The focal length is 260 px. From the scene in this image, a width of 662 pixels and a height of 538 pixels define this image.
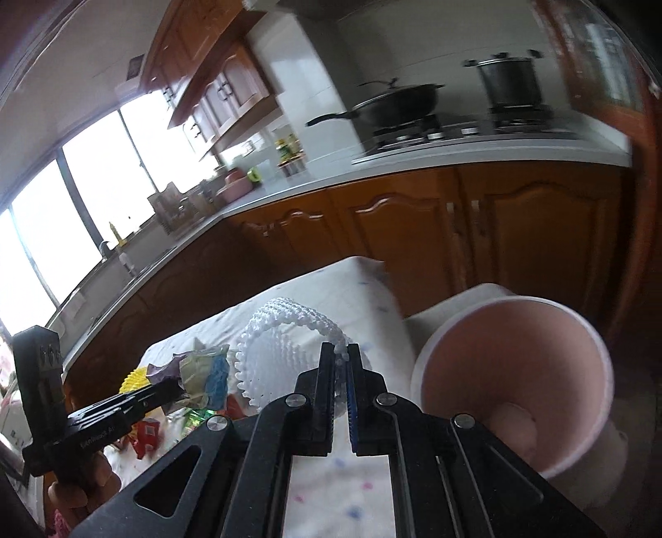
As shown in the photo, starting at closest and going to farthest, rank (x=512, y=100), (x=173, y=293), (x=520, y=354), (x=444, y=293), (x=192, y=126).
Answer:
(x=520, y=354) → (x=512, y=100) → (x=444, y=293) → (x=173, y=293) → (x=192, y=126)

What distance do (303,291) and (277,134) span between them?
143.8 cm

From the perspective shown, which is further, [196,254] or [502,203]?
[196,254]

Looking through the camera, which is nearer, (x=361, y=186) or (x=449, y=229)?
(x=449, y=229)

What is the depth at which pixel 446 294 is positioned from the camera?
836mm

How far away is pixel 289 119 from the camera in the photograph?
1.060m

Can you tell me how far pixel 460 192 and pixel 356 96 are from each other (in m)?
0.717

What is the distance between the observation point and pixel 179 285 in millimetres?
1290

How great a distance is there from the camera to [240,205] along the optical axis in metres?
1.302

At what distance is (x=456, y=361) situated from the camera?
270mm

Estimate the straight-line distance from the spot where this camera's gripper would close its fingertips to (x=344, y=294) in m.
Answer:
0.285

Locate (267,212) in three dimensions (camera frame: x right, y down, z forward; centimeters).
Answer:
(-32.5, -34.1, 114.1)

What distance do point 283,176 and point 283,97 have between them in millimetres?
598

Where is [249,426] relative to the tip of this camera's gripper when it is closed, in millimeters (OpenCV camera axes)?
(-30, 11, -57)

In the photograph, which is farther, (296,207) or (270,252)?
(270,252)

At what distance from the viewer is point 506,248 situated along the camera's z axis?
0.587m

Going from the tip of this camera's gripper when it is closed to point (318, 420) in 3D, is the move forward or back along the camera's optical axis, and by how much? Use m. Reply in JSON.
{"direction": "back", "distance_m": 0.054}

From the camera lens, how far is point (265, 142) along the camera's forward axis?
5.167 ft

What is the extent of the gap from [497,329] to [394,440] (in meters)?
0.264

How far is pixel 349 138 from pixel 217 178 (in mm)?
1342

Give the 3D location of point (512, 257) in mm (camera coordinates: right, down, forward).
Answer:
(495, -76, 589)

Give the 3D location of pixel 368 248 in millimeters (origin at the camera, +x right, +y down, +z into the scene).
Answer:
(117, -132, 920)

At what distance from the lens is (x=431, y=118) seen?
2.418 feet

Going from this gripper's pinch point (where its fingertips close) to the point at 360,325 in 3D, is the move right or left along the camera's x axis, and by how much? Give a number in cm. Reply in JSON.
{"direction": "right", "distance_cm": 3.2}

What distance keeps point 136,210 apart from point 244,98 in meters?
1.223

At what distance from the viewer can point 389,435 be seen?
2.65 inches

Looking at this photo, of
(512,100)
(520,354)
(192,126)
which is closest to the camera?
(520,354)
